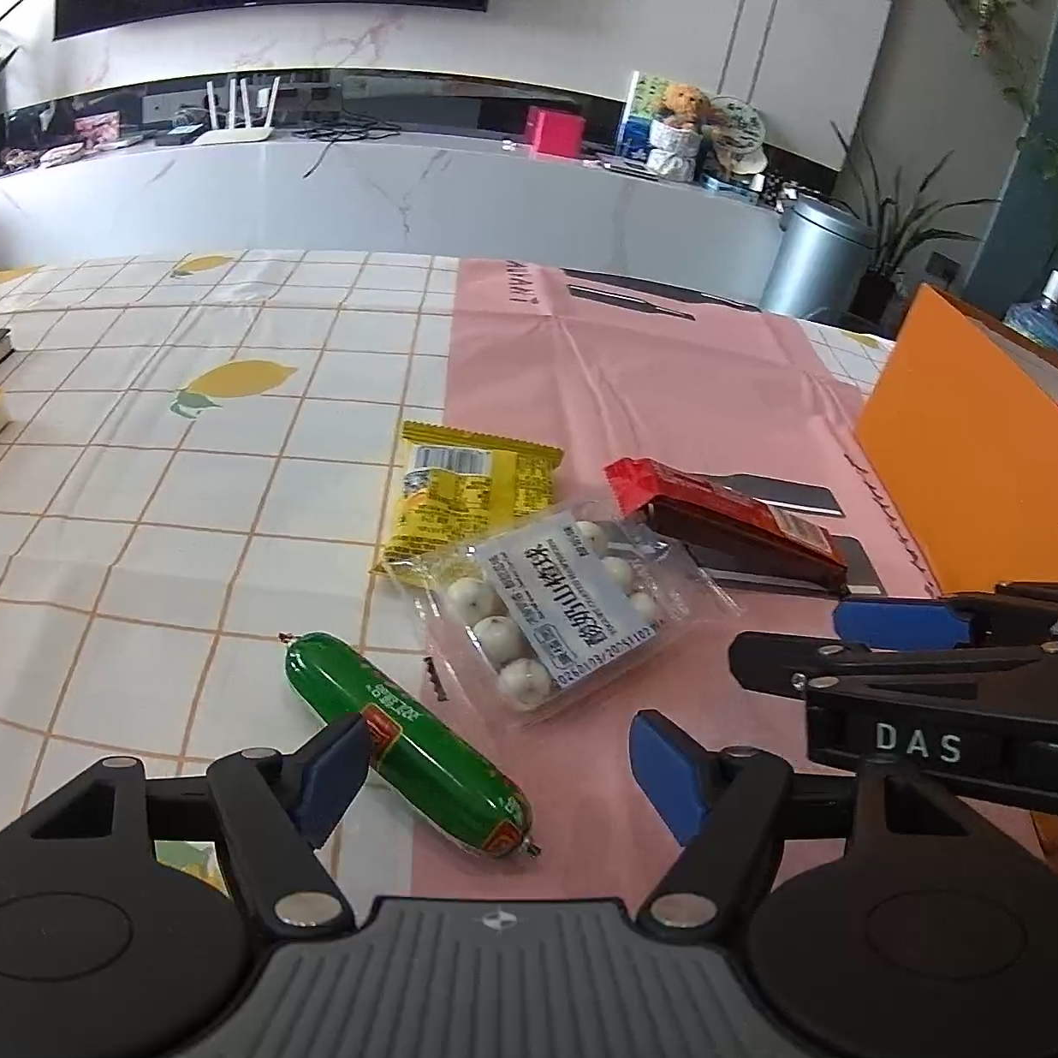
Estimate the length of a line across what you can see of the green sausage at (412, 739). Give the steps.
Physical span ≈ 2.2 cm
Opposite edges: (381, 776), (433, 715)
Span in the image = √((433 − 381)² + (776 − 715)²) = 80 px
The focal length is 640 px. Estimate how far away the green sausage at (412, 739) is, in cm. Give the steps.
Distance from the camera = focal length × physical span / span in the image = 640 × 2.2 / 80 = 17.6 cm
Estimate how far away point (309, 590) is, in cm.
21.5
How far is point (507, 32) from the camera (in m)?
1.249
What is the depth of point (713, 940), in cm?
5.6
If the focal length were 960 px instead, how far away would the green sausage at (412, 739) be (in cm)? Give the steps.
Distance from the camera = focal length × physical span / span in the image = 960 × 2.2 / 80 = 26.4 cm
